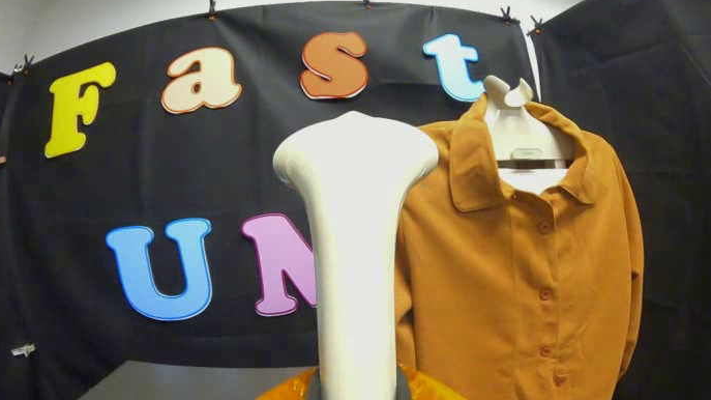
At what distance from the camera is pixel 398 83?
0.997 metres

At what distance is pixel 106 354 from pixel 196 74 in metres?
1.027

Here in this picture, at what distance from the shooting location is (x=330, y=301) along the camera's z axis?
12.8cm

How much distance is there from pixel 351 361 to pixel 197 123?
927mm

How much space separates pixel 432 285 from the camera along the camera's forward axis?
378 mm

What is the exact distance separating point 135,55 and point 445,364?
46.93 inches

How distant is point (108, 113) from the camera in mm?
780

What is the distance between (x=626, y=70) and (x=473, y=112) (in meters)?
0.796

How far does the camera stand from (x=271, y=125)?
91.7cm

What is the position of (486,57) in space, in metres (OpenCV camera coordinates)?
(0.478, -0.612, 1.085)

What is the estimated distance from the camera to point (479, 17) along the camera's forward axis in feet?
3.609

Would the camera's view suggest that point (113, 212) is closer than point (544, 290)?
No

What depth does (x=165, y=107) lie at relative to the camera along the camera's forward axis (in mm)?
833

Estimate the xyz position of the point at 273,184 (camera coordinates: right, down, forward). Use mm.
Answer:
(-224, -49, 913)

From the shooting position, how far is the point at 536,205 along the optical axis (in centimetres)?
38.8

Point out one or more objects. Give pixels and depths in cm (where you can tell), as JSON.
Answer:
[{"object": "white hanger", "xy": [517, 132]}, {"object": "garment steamer", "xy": [355, 292], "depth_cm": 12.7}, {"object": "shirt", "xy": [520, 292], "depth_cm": 38.2}]

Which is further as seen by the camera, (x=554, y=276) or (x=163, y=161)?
(x=163, y=161)

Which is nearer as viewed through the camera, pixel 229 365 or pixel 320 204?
pixel 320 204
